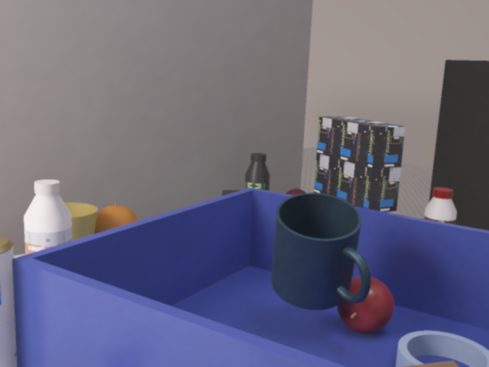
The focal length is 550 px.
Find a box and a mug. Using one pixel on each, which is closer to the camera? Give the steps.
Box: pixel (360, 161), depth ~ 92.4 cm
Mug: pixel (314, 260), depth ~ 55.6 cm
Compare the depths: 55.6 < 92.4
Closer to the camera: mug
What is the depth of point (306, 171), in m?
5.286
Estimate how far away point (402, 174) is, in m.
5.346
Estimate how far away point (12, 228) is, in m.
0.892
